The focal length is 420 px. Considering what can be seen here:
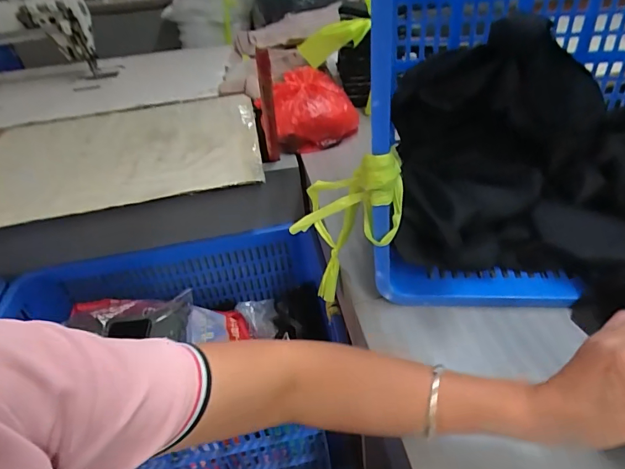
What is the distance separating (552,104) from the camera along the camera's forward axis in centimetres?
52.1

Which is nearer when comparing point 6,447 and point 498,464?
point 6,447

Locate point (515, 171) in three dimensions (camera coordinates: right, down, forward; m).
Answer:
(0.268, -0.083, 0.536)

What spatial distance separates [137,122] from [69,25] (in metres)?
0.425

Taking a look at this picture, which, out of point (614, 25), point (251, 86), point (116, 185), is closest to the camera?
point (614, 25)

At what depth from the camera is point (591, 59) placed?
59.8cm

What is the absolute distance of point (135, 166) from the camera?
86.4cm

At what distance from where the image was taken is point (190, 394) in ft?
0.935

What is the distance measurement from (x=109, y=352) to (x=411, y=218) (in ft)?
1.147

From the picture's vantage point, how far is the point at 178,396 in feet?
0.907

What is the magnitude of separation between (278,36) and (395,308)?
1034mm

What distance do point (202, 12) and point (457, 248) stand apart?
1725mm

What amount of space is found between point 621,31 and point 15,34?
1.420m

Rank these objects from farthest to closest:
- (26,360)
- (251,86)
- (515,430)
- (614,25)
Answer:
(251,86)
(614,25)
(515,430)
(26,360)

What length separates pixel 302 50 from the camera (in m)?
1.002

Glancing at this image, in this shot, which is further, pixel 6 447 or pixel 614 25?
pixel 614 25

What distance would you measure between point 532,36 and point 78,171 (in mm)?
821

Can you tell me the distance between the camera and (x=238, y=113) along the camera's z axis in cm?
104.5

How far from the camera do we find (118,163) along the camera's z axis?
0.884 m

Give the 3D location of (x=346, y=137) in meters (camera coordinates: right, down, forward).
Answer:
(0.074, -0.206, 0.892)

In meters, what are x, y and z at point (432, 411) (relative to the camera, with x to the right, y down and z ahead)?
(0.101, 0.148, 0.346)

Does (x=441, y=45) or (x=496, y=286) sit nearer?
(x=496, y=286)

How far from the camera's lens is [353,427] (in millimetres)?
352
